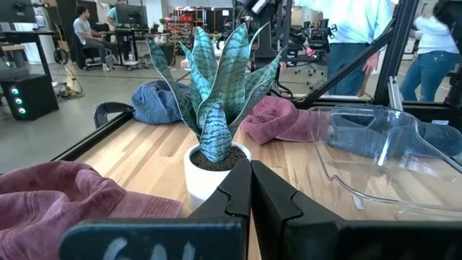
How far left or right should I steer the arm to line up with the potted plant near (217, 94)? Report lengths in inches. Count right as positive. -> -1.0
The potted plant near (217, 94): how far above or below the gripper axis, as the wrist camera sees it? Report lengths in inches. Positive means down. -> -0.3
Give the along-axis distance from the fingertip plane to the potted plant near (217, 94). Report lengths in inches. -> 6.0
